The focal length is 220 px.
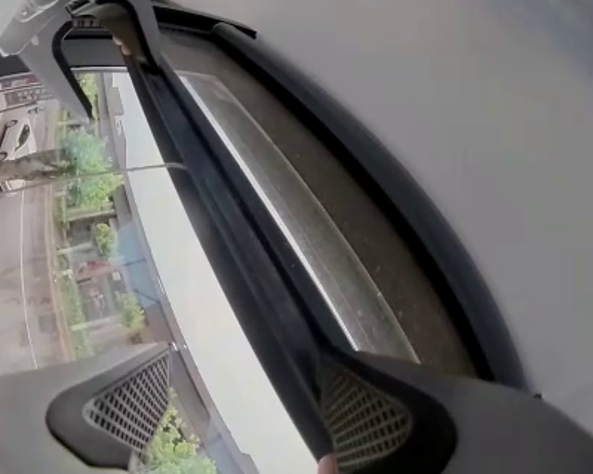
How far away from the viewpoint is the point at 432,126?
262 millimetres

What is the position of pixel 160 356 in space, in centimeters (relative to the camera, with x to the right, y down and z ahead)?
(-4.7, 4.4, 6.5)

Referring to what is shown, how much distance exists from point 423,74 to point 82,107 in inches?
14.86

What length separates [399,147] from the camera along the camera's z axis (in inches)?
11.77

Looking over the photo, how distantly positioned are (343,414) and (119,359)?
8.2cm

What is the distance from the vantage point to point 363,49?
0.281 metres

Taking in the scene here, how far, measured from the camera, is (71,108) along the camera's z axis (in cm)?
10.6

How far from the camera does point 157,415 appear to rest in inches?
2.40

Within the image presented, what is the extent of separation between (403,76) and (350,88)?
0.084 m

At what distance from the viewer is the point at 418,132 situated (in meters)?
0.276

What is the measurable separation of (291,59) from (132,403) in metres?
0.474

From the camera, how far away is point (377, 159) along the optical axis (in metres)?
0.247

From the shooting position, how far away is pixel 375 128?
313mm

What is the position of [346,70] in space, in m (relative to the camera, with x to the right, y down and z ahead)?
(0.089, -0.259, 0.310)

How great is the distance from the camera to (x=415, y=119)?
0.272 m

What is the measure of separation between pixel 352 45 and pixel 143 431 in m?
0.456

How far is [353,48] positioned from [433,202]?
254mm

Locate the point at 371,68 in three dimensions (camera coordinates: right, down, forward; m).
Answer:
(0.120, -0.242, 0.286)
